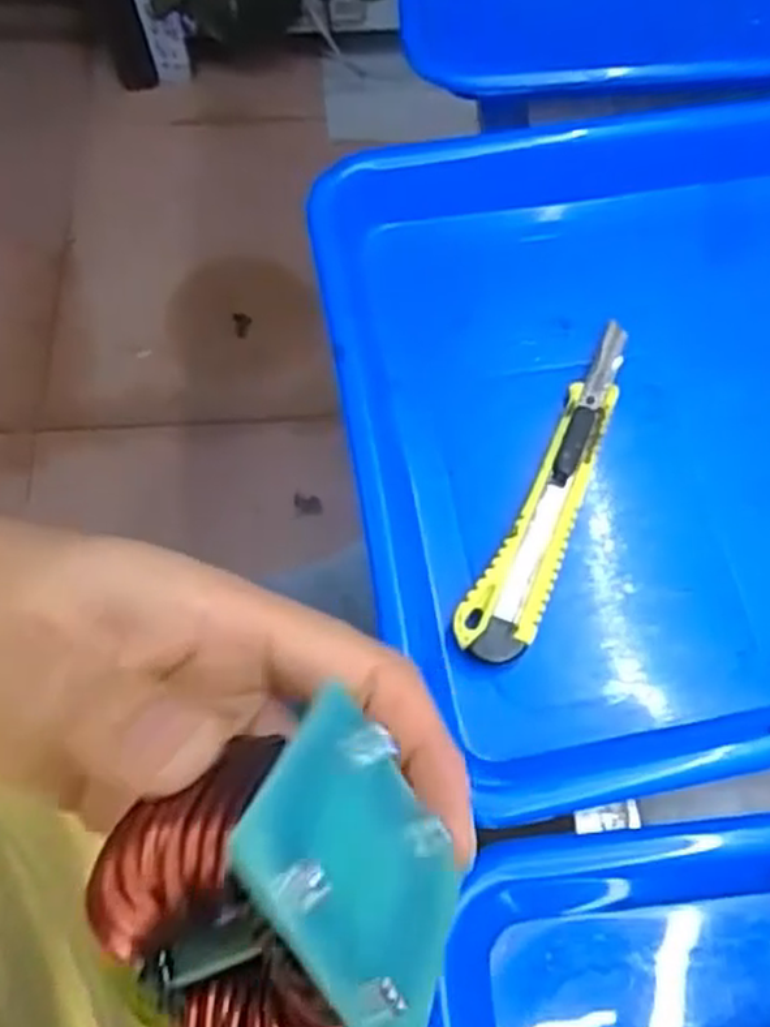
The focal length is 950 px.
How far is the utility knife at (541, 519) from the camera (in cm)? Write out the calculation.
Edge pixels: (625, 335), (461, 651)
Real size across the line of sight ≈ 12.4 cm
Size in the image = √((625 − 461)² + (651 − 335)²) = 356 px
Depth = focal length × real size / size in the image = 950 × 12.4 / 356 = 33.1 cm
